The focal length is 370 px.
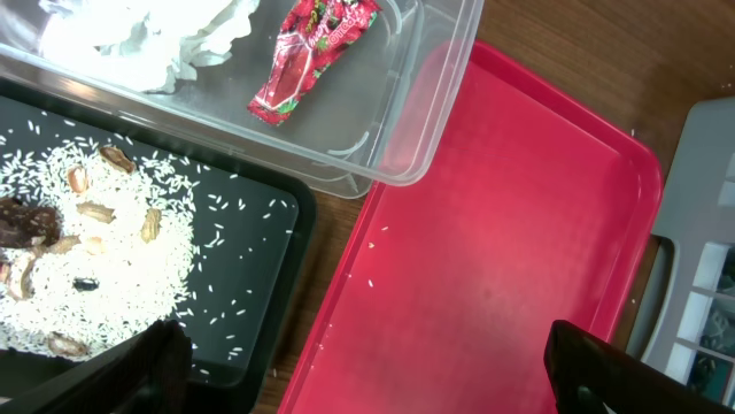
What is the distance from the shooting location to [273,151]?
0.29m

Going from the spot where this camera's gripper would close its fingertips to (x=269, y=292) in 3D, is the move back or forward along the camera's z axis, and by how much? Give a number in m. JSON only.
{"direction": "forward", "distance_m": 0.205}

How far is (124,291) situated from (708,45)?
64.4 cm

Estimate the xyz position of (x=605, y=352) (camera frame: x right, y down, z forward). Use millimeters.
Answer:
(47, 28, 73)

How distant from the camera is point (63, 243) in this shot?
0.847 ft

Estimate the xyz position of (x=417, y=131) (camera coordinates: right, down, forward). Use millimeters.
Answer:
(32, -51, 246)

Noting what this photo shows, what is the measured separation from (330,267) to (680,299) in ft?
1.14

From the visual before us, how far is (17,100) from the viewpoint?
251mm

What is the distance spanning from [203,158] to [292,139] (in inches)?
2.69

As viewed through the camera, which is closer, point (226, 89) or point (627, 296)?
point (226, 89)

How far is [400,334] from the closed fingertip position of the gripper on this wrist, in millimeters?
251

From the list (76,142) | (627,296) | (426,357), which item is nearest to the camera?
(76,142)

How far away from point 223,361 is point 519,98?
1.148 ft

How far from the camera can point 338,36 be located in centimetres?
29.2

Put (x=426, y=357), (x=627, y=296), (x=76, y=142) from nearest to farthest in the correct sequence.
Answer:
(x=76, y=142) < (x=426, y=357) < (x=627, y=296)

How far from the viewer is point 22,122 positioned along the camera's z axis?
253 mm

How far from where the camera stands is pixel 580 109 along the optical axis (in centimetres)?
36.1

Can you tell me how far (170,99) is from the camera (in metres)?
0.27

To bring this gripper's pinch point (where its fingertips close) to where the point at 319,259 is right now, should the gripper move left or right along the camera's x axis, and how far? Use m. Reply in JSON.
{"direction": "left", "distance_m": 0.040}

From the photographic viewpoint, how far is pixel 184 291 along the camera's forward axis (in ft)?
0.93

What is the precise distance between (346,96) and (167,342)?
0.850 ft

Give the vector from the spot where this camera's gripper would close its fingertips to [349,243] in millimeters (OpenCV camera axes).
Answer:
(-14, -5, 210)

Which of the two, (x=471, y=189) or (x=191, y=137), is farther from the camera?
(x=471, y=189)

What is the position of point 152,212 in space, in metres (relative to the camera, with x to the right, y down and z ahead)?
(-0.160, 0.003, 0.275)

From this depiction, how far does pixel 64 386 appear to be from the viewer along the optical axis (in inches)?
2.39

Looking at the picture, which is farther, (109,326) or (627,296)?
(627,296)

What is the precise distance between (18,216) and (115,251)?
2.41 inches
